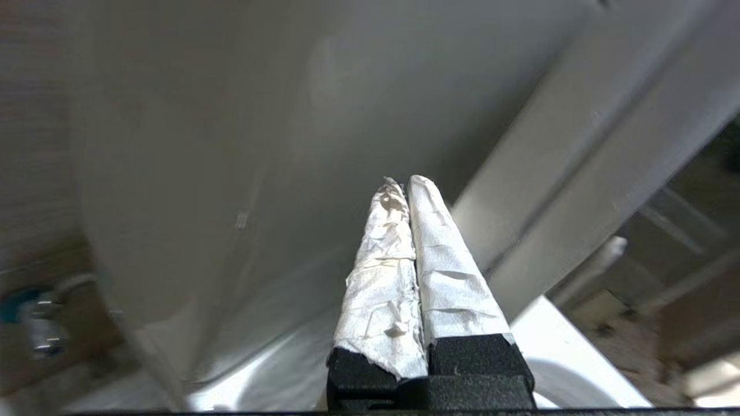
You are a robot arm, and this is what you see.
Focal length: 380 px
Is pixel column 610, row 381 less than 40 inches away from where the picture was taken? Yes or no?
Yes
